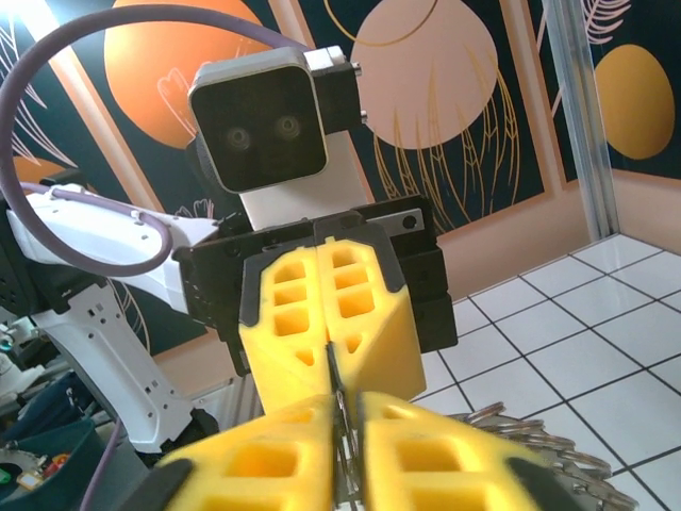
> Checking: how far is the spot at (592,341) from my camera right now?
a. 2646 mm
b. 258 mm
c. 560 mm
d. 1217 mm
c.
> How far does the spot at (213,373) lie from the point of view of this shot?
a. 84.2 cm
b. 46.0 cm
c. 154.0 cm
a.
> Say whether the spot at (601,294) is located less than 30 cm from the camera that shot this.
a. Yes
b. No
b.
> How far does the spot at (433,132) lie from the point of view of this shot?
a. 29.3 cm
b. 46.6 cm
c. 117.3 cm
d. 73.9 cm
d.
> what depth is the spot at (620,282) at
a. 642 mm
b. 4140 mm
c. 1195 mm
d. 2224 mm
a.
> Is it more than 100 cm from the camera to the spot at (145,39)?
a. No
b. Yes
a.
